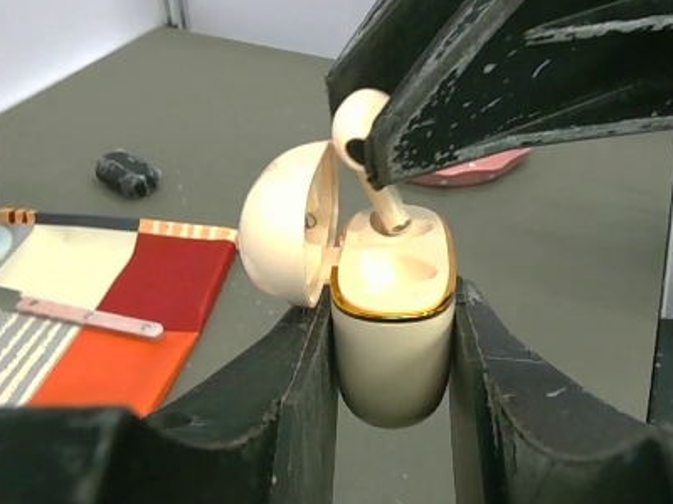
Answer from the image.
Question: The spot at (468, 264) or the spot at (603, 0), farther from camera?
Answer: The spot at (468, 264)

Question: What's the camera depth reading for the charging case seen at (391, 338)?
Answer: Around 11.0 centimetres

Question: Depth check: which is nearer the camera, the white earbud seen at (357, 128) or the spot at (362, 10)?
Answer: The white earbud seen at (357, 128)

